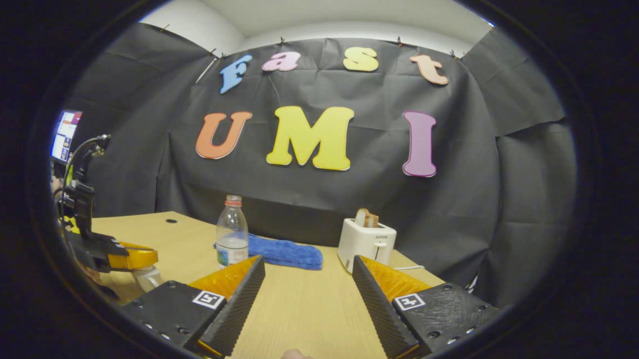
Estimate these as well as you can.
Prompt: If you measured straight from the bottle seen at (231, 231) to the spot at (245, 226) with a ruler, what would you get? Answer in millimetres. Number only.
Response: 31

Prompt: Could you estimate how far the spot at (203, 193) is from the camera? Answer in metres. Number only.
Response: 0.764

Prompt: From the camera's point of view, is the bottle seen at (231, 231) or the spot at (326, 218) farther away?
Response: spot at (326, 218)

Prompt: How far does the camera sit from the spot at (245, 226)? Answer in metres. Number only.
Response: 0.291

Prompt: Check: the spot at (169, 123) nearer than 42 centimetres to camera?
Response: No

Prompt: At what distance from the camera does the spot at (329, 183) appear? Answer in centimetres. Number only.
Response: 68.4

